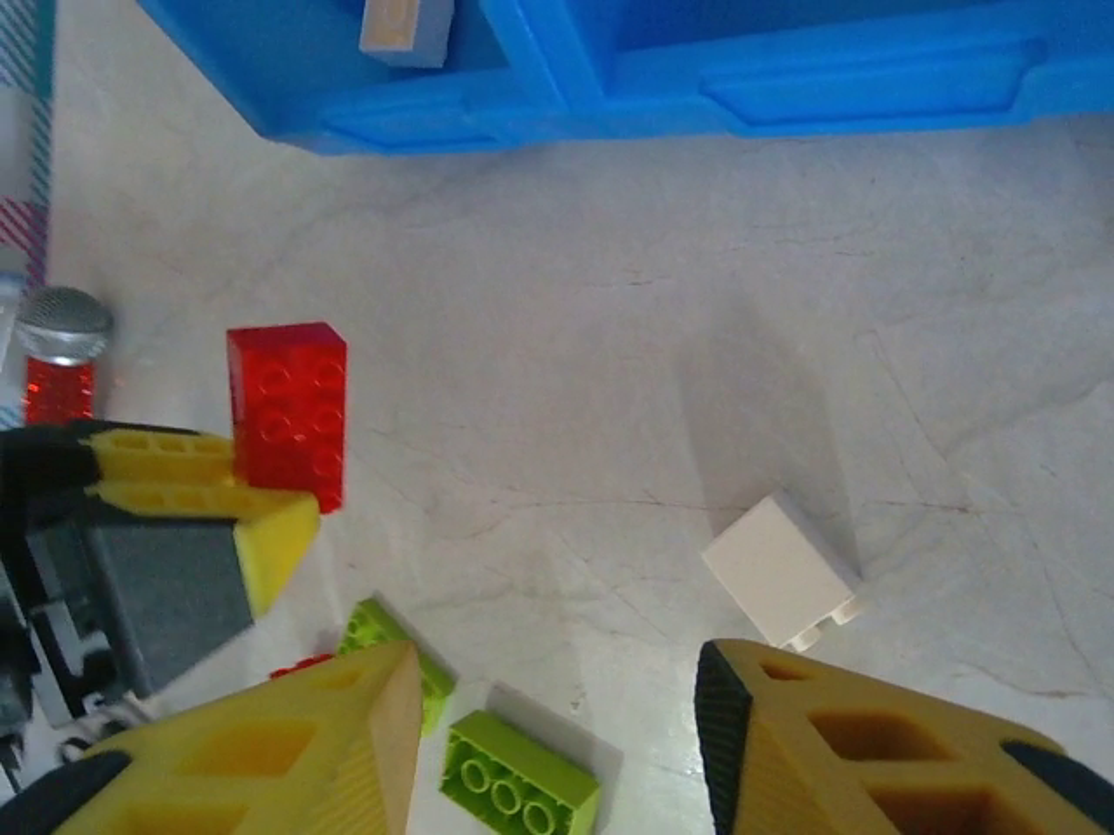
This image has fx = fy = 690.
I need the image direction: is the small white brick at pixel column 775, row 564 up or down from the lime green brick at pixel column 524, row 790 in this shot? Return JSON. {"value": "up"}
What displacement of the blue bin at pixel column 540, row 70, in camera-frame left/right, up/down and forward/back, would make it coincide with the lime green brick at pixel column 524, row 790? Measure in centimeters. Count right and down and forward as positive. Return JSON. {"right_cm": -0.7, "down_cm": 24.1, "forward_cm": 7.8}
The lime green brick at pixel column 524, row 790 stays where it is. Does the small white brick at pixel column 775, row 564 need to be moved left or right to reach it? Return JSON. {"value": "left"}
